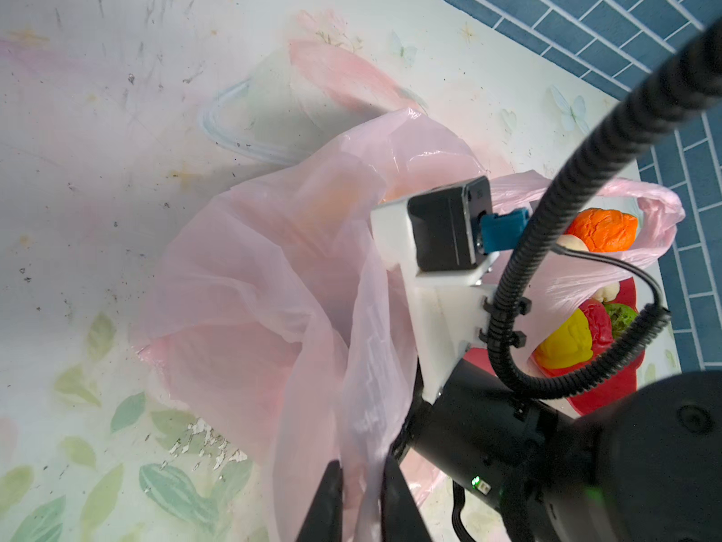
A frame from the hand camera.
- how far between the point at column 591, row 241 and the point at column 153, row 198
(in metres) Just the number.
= 0.46
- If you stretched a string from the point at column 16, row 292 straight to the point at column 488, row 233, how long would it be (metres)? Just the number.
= 0.29
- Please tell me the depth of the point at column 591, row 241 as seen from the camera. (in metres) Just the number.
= 0.37
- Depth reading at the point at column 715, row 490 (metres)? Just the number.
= 0.06
